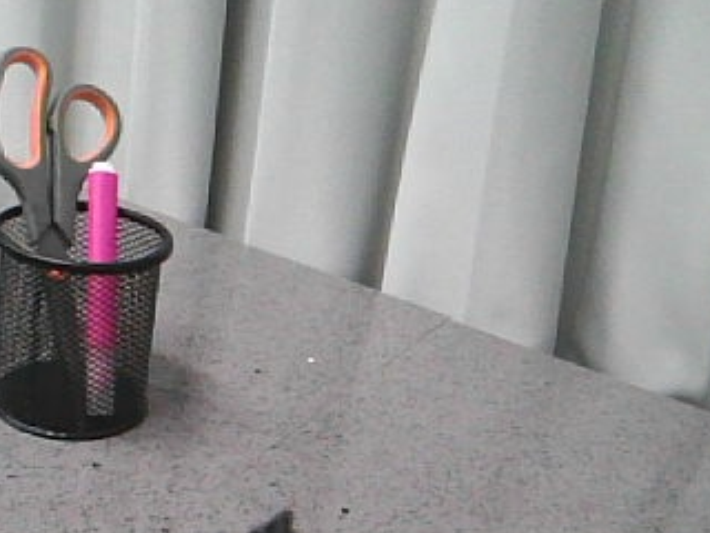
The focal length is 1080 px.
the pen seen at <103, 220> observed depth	54.7 centimetres
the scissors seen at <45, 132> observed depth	54.1 centimetres
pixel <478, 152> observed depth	71.9 centimetres
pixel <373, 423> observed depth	60.1 centimetres
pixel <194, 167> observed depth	83.9 centimetres
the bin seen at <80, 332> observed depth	51.7 centimetres
